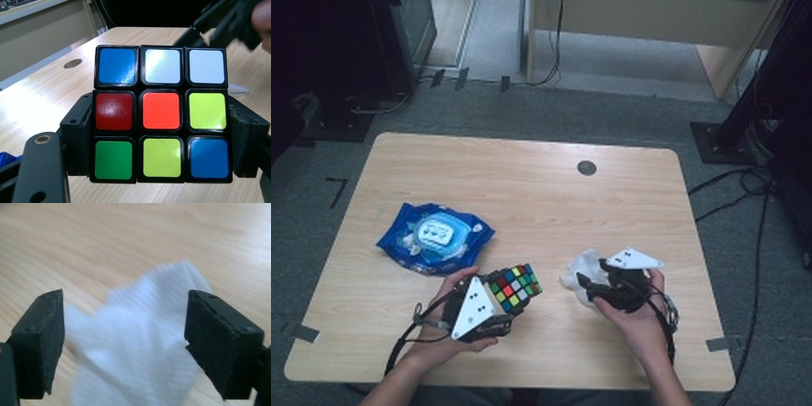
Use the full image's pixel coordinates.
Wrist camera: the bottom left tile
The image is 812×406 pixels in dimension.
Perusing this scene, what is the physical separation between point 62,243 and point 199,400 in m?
0.162

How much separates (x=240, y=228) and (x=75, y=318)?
0.165 meters

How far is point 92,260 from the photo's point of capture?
0.196 meters

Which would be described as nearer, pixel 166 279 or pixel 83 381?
pixel 83 381

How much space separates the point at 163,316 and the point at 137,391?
0.054 m

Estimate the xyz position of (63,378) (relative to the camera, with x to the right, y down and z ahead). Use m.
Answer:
(-0.045, 0.046, 0.145)

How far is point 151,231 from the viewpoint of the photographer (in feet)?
0.708

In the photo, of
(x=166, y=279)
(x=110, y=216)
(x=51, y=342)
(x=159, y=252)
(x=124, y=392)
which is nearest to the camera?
(x=51, y=342)

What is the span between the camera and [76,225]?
0.219 metres

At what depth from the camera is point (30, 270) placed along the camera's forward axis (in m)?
0.188

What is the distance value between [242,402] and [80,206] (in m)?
0.213

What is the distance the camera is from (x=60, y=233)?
0.696 feet

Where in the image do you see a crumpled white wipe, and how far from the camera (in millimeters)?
(137,342), 160 millimeters

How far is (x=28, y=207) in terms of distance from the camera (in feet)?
0.760

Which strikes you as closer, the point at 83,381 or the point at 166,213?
the point at 83,381

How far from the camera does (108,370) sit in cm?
14.9

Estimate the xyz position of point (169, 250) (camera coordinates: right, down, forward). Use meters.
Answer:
(0.028, -0.046, 0.204)

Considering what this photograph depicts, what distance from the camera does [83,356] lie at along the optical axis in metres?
0.153
